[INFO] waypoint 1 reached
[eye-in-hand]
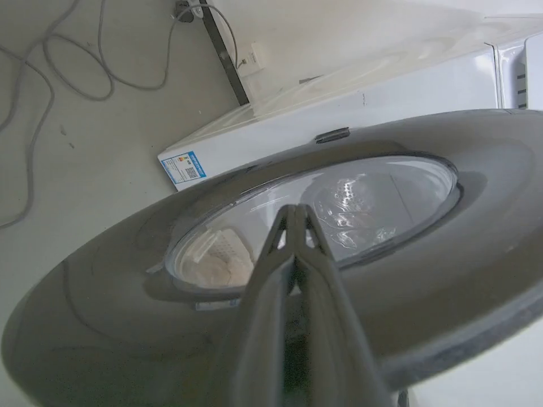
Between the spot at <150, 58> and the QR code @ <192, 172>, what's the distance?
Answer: 0.348m.
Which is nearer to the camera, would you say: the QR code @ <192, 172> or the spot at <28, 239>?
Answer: The spot at <28, 239>.
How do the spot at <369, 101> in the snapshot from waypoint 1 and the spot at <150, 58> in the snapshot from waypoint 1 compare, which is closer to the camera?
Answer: The spot at <369, 101> in the snapshot from waypoint 1.
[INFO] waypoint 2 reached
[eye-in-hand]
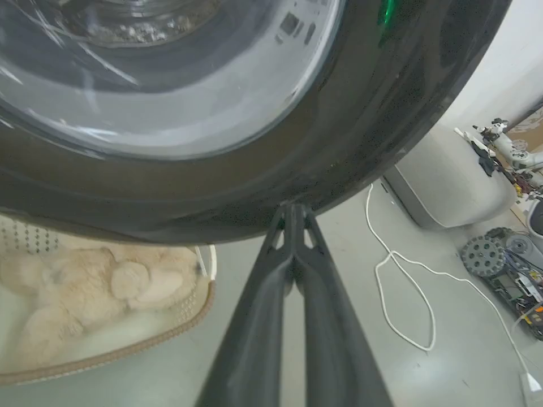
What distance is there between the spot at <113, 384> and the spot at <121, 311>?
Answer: 0.120m.
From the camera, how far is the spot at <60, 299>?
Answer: 0.390m.
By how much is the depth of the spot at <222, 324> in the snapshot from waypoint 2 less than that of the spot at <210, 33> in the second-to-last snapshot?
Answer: 0.392m.
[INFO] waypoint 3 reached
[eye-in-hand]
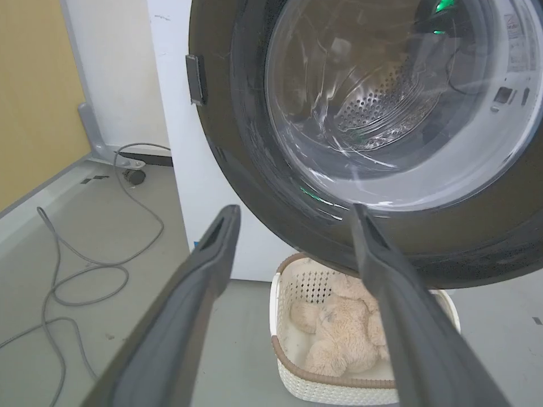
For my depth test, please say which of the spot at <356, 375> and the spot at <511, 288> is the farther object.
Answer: The spot at <511, 288>.
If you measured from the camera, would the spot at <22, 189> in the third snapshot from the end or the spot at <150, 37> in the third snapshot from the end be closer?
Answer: The spot at <22, 189> in the third snapshot from the end.
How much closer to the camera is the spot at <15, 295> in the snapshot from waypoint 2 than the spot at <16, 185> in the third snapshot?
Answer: 0.373m.
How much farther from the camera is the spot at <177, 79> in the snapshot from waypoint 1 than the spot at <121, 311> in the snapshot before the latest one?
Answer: 0.399m.
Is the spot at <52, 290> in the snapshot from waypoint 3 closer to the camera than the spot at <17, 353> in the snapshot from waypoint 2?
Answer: No.
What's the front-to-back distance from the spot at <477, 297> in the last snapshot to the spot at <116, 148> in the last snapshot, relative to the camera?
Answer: 0.466m.
